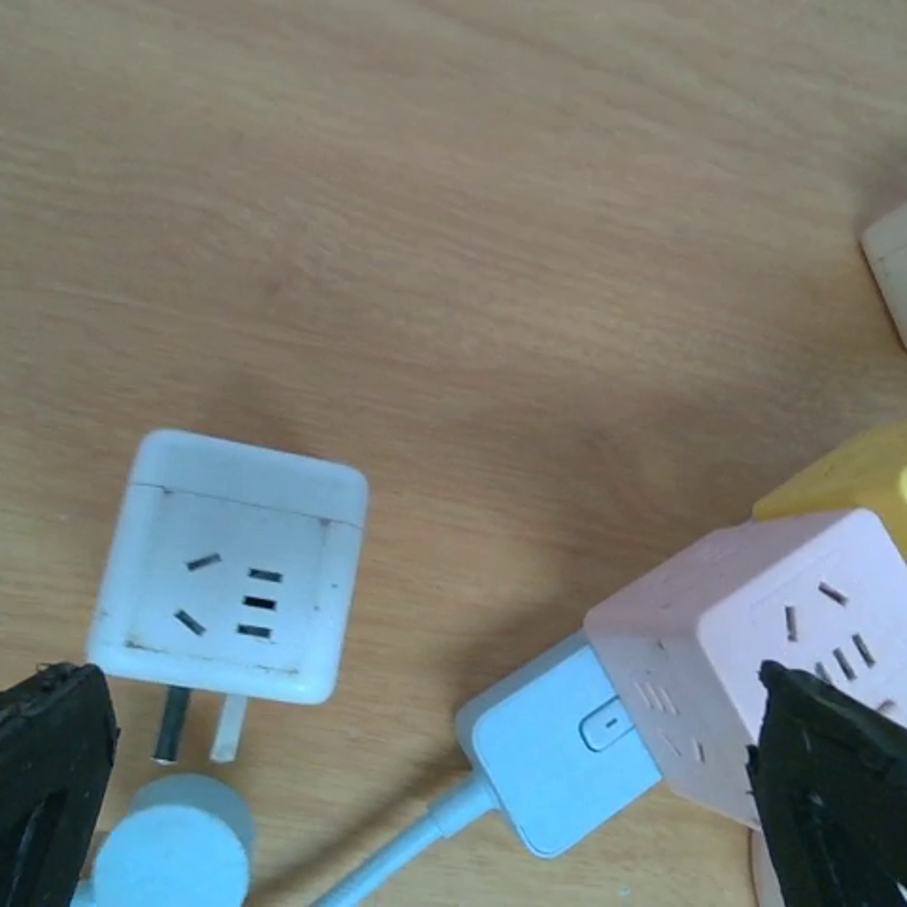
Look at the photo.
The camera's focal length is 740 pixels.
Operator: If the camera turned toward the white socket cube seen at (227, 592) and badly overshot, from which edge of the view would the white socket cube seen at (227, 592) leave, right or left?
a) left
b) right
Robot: b)
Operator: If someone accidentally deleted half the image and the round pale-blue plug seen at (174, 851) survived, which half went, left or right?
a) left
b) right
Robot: b)
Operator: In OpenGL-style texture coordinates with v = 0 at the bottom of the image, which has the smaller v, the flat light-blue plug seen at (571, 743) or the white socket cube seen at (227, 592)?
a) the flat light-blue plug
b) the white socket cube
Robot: a)
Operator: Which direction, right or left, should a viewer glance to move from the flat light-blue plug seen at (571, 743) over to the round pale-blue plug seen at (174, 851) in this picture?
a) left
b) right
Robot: a)
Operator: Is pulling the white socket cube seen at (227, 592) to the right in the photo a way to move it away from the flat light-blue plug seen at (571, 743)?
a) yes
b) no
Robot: b)
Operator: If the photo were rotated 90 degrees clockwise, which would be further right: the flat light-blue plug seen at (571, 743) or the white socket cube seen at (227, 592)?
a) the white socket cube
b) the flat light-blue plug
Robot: a)
